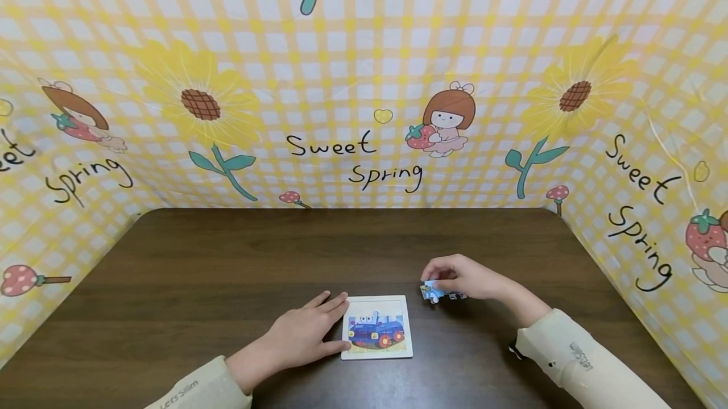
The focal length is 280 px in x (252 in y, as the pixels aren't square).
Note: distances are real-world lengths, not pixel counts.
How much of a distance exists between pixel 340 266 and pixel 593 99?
22.80 inches

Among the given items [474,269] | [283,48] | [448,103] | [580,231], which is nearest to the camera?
[283,48]

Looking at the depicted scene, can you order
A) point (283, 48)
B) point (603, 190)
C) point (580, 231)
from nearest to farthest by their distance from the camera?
1. point (283, 48)
2. point (603, 190)
3. point (580, 231)

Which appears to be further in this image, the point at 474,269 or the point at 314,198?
the point at 314,198

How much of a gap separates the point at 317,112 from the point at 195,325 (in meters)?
0.438

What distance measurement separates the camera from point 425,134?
0.522 m

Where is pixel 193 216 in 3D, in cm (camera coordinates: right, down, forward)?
(-44.6, 3.3, 67.8)

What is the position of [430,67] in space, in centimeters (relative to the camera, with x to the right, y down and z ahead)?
(8.4, -23.3, 42.4)

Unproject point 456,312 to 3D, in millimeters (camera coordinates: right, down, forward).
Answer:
(140, 205, 478)

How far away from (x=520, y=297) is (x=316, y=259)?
14.43 inches

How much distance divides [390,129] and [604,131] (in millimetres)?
413

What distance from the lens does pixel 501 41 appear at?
0.402m

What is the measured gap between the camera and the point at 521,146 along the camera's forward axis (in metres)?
0.555

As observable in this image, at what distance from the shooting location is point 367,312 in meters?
0.474

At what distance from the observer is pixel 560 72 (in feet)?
1.460

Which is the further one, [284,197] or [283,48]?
[284,197]

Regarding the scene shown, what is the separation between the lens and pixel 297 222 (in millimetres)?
655

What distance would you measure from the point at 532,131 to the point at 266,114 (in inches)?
19.02

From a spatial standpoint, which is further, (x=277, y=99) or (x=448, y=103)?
(x=448, y=103)

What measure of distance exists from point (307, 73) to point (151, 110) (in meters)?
0.286

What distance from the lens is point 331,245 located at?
58.7 centimetres

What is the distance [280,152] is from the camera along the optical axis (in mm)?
518

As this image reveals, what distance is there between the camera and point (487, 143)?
0.541 m
